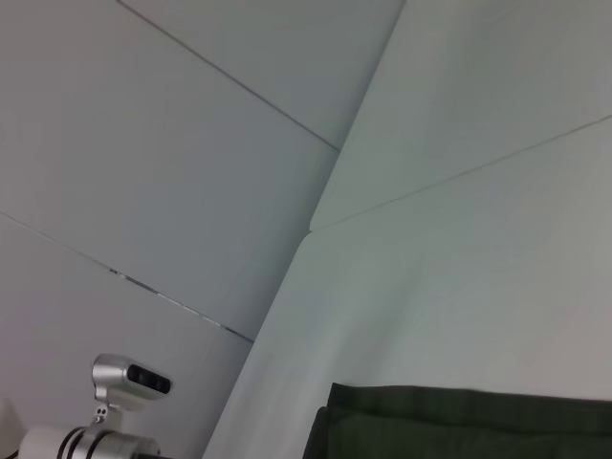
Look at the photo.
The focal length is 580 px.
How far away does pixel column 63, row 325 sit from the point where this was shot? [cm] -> Somewhere near 90.3 cm.
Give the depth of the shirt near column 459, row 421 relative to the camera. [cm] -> Its depth is about 44.0 cm.
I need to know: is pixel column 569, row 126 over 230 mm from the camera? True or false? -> True
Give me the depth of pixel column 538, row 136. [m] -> I'd estimate 0.553 m.
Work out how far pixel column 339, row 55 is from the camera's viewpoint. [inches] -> The camera is 45.1 in from pixel column 339, row 55.
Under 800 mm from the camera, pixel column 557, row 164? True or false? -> True
